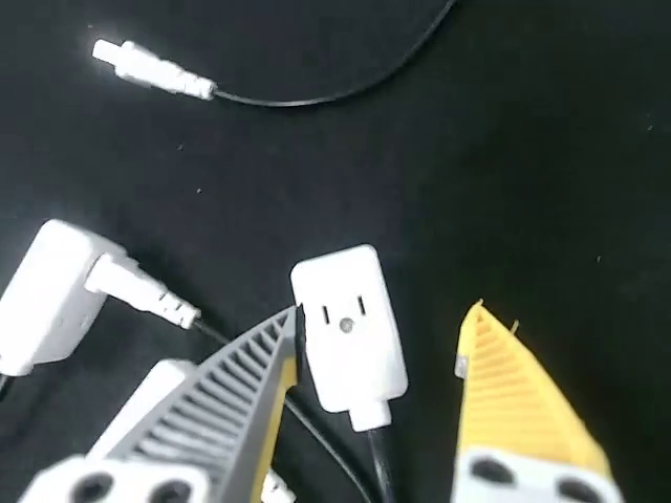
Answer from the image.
nearer of the spot at 253,180 and the white rectangular outlet socket at 347,326 - the white rectangular outlet socket at 347,326
camera depth of the spot at 382,400 - 14 cm
the spot at 43,438 observed depth - 18 cm
farther of the spot at 72,23 and the spot at 306,477 - the spot at 72,23
